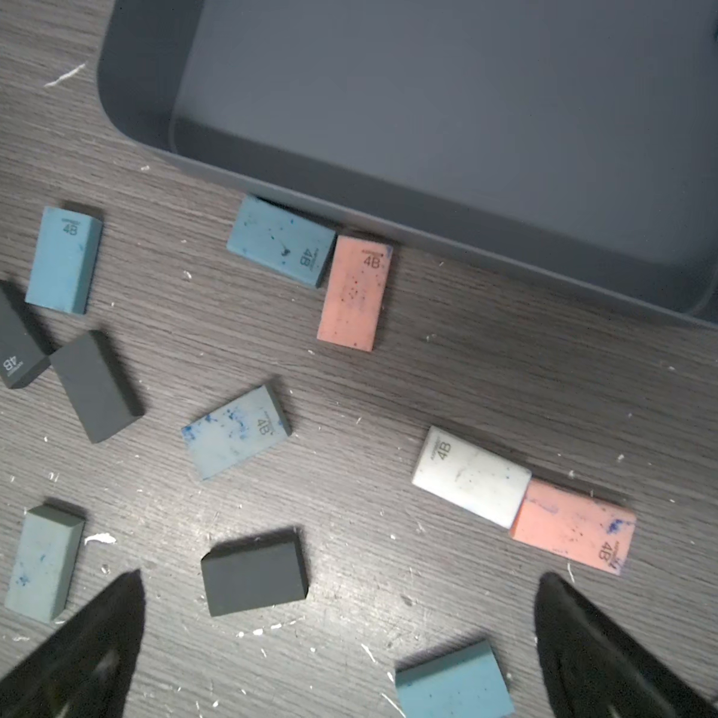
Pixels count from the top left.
**If a pan meant to centre the storage box at (139, 81) went the right way but far too far, which edge of the view would the storage box at (139, 81) drift toward, left or right? Return JSON.**
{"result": "right"}

**To nudge the black eraser with the gripper, which way should the gripper head, left or right, from the camera's view? Return JSON.**
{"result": "left"}

**Would a sideways shift to the camera's left take the gripper toward or away from the black eraser? Return JSON.**
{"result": "toward"}

